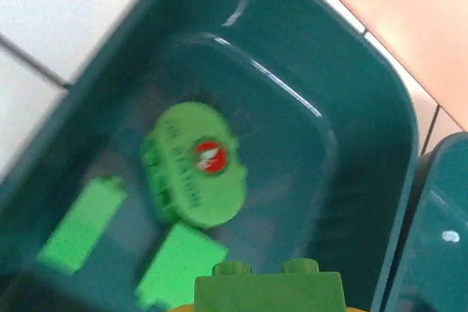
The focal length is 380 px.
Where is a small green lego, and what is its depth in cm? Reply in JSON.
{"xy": [187, 254], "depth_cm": 19.2}
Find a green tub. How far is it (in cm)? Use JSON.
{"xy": [230, 35], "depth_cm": 23.0}
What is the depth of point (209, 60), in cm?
23.1
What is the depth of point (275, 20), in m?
0.22
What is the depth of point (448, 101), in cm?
33.9
